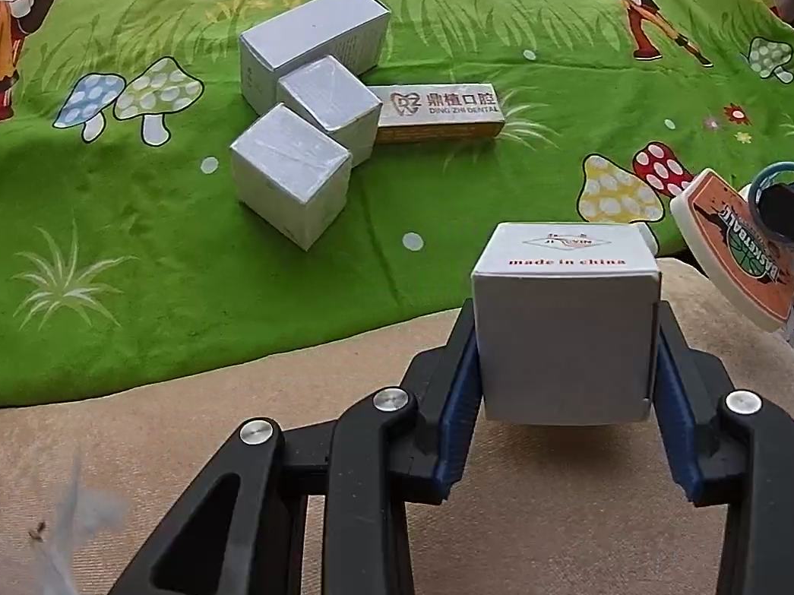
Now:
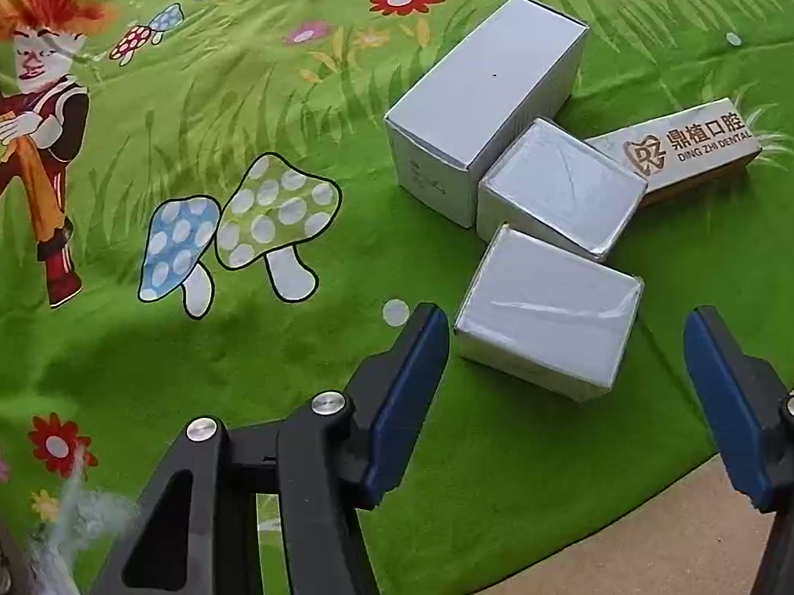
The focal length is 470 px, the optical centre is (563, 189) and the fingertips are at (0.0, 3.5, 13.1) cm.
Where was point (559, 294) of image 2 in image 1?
[295, 146]
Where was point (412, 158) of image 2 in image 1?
[249, 65]
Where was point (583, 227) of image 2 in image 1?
[327, 115]
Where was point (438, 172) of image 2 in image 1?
[259, 75]
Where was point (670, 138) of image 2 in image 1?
[429, 98]
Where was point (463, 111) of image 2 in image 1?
[286, 41]
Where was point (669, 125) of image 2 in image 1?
[432, 90]
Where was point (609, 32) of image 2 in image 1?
[427, 31]
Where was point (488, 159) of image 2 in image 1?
[288, 69]
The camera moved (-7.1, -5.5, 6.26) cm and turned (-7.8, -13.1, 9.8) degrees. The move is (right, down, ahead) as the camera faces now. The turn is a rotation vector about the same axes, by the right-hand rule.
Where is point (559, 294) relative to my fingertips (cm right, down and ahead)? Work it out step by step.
Same point in image 1: (295, 146)
Lens distortion: large, but it has little effect on this depth
Without the rotation = (295, 146) rotated by (7.8, 13.1, -9.8) degrees = (412, 122)
Disparity in y = 122 - 294 = -172 px
Pixels from centre = 122 - 189 = -67 px
Depth = (focal length · move down - pixels from centre · move ahead) / disparity = (470 · (-5.5) - (-67) · 6.26) / (-172) = (-2585 - (-419.42)) / (-172) = -2165.58 / (-172) = 12.6 cm
Right of the camera = (x - centre x) · depth / focal length = (559 - 563) · 12.6 / 470 = -0.1 cm
Down from the camera = (y - centre y) · depth / focal length = (294 - 189) · 12.6 / 470 = 2.8 cm
Offset = (right, down, depth) - fingertips = (-0.1, 2.8, 12.6) - (0.0, 3.5, 13.1) = (-0.1, -0.7, -0.5) cm
Would the fingertips close on that exact spot? yes
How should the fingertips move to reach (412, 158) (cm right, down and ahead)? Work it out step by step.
Same point in image 1: (249, 65)
Lens distortion: too large to triangulate
Estimated depth ≈ 15.0 cm
Right of the camera ≈ -5.0 cm
Down from the camera ≈ -1.0 cm
Offset = (right, down, depth) - fingertips = (-5.0, -1.0, 15.0) - (0.0, 3.5, 13.1) = (-5.0, -4.5, 1.9) cm
Would the fingertips close on that exact spot? no
